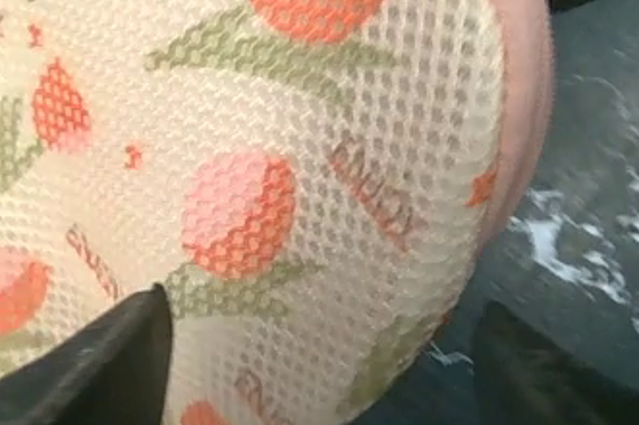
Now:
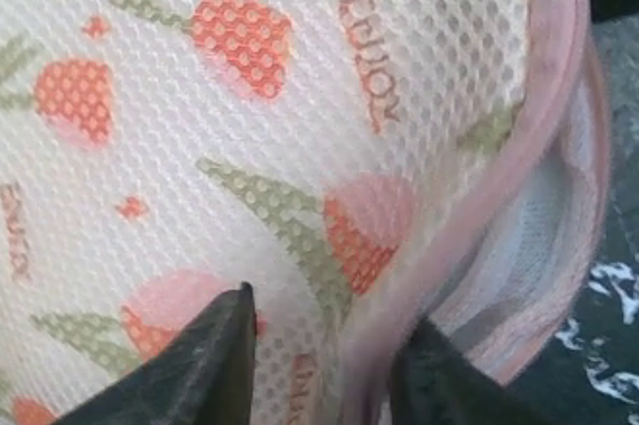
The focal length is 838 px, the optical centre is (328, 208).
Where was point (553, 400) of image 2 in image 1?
[603, 354]
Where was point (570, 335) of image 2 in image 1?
[616, 288]
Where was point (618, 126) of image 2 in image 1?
out of view
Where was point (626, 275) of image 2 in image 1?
out of view
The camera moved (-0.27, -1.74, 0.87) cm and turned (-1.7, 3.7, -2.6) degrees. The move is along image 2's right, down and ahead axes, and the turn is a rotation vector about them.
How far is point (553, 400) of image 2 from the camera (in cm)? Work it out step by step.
In image 1: (603, 354)
Lens distortion: small
Without the rotation = (603, 354) rotated by (1.7, -3.7, 2.6) degrees = (537, 337)
Disparity in y = 337 - 400 = -63 px
Pixels from centre = 337 - 208 = 129 px
Depth = (focal length * move down - pixels from centre * move ahead) / disparity = (838 * (-1.74) - 129 * 0.87) / (-63) = (-1458.12 - 112.23) / (-63) = -1570.35 / (-63) = 24.9 cm
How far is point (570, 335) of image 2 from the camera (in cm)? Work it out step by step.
In image 1: (616, 288)
Lens distortion: small
Without the rotation = (616, 288) rotated by (1.7, -3.7, 2.6) degrees = (553, 273)
Disparity in y = 273 - 335 = -62 px
Pixels from centre = 273 - 208 = 65 px
Depth = (focal length * move down - pixels from centre * move ahead) / disparity = (838 * (-1.74) - 65 * 0.87) / (-62) = (-1458.12 - 56.55) / (-62) = -1514.67 / (-62) = 24.4 cm
